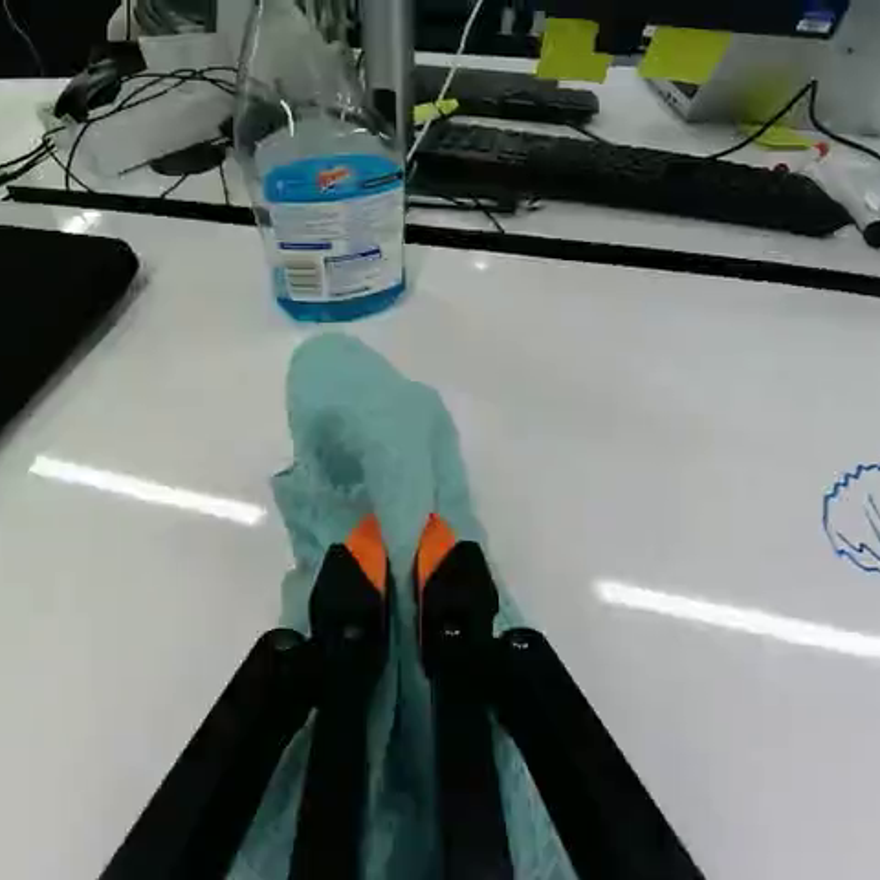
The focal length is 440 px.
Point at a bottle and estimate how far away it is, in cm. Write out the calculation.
Location: (318, 154)
Endpoints: (244, 175), (391, 136)
Size in the image = √((391 - 244)² + (175 - 136)²) = 152 px
True size ≈ 9.9 cm
Distance from the camera = focal length × true size / size in the image = 440 × 9.9 / 152 = 28.7 cm
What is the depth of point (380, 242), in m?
0.321
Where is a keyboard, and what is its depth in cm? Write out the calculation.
Location: (464, 160)
Endpoints: (418, 155), (839, 205)
Size in the image = √((839 - 418)² + (205 - 155)²) = 424 px
True size ≈ 42.8 cm
Distance from the camera = focal length × true size / size in the image = 440 × 42.8 / 424 = 44.4 cm
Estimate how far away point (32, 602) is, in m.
0.224
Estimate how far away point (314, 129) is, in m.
0.263
